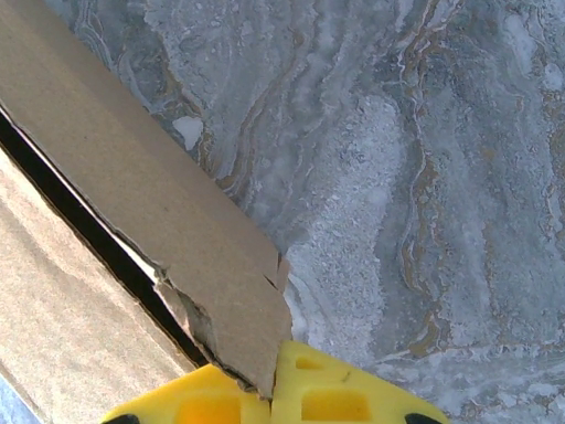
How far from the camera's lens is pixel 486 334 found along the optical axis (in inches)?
10.70

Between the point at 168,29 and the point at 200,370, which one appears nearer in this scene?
the point at 200,370

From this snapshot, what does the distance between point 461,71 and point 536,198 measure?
0.306 ft

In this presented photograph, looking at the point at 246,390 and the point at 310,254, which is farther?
the point at 310,254

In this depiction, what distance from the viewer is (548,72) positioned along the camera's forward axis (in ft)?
0.913

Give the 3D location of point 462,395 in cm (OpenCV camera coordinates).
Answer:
(11.1, 11.3, 27.0)

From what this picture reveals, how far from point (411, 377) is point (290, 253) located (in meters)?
0.106

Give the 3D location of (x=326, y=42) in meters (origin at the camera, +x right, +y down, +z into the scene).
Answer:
(0.028, -0.110, 0.277)

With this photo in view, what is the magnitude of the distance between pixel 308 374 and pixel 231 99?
8.90 inches

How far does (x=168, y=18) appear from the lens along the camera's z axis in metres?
0.277

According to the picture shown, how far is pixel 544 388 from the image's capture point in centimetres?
27.1

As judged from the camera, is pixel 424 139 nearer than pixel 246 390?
No

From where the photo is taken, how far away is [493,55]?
278 millimetres

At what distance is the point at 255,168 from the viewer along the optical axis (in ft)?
0.899

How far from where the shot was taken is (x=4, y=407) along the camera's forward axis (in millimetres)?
267

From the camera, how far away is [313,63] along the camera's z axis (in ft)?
0.908

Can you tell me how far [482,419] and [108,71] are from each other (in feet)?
1.049
